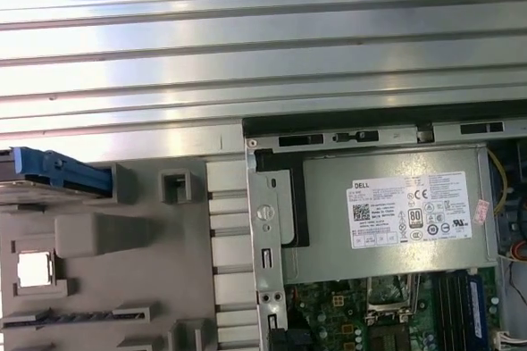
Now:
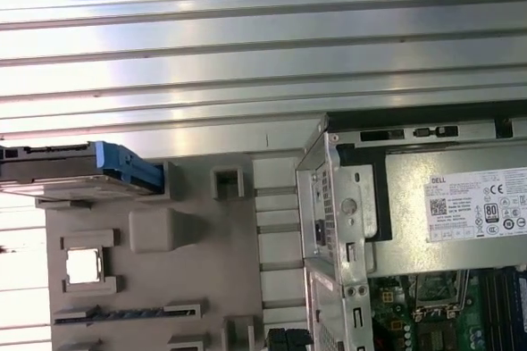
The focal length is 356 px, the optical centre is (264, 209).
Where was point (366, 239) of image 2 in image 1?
[283, 245]
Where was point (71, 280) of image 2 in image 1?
[22, 284]
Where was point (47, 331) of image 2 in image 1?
[0, 335]
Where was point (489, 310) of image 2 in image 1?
[441, 314]
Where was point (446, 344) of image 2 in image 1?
[398, 348]
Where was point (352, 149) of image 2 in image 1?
[270, 154]
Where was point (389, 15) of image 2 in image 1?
[346, 17]
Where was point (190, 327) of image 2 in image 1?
[142, 330]
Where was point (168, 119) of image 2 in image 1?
[122, 122]
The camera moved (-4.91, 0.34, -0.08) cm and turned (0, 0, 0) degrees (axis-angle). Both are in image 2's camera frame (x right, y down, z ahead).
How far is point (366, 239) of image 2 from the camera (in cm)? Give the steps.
In image 1: (283, 245)
Lens distortion: small
Without the rotation = (283, 245) rotated by (0, 0, 0) degrees = (283, 245)
Disparity in x = 283 - 366 = -83 px
Pixels from centre = 283 - 264 = 19 px
Depth = (focal length * move right - pixels from centre * move ahead) / disparity = (356 * (-4.91) - 19 * (-0.08)) / (-83) = (-1747.96 - (-1.52)) / (-83) = -1746.44 / (-83) = 21.0 cm
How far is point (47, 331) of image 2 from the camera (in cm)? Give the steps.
In image 1: (0, 335)
Lens distortion: small
Without the rotation = (0, 335) rotated by (0, 0, 0) degrees = (0, 335)
Disparity in x = 0 - 47 = -47 px
Pixels from centre = 0 - 264 = -264 px
Depth = (focal length * move right - pixels from centre * move ahead) / disparity = (356 * (-4.91) - (-264) * (-0.08)) / (-47) = (-1747.96 - 21.12) / (-47) = -1769.08 / (-47) = 37.6 cm
